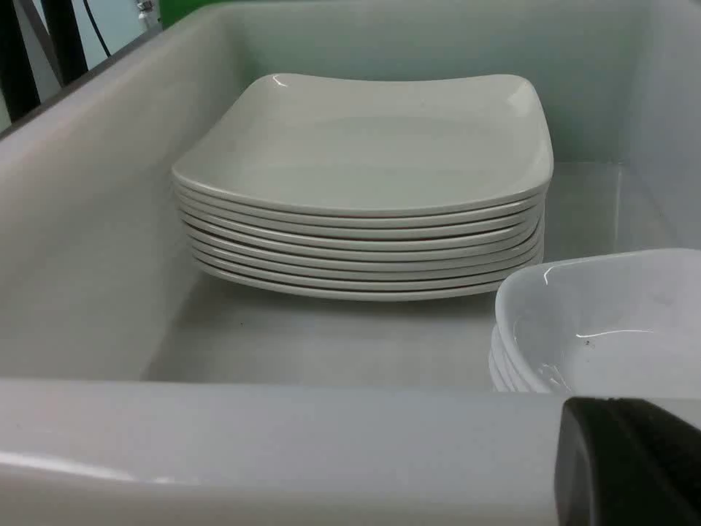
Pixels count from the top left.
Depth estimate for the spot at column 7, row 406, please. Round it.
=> About 6 inches.
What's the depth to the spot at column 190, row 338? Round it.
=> About 16 inches.
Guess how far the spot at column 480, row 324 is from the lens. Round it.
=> About 16 inches.
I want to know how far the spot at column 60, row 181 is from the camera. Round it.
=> About 12 inches.
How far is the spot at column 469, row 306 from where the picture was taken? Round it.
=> About 17 inches.
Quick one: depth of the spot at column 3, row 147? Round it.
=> About 12 inches.
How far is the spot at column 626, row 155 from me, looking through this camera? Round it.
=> About 23 inches.
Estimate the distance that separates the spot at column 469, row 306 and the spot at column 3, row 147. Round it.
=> About 11 inches.
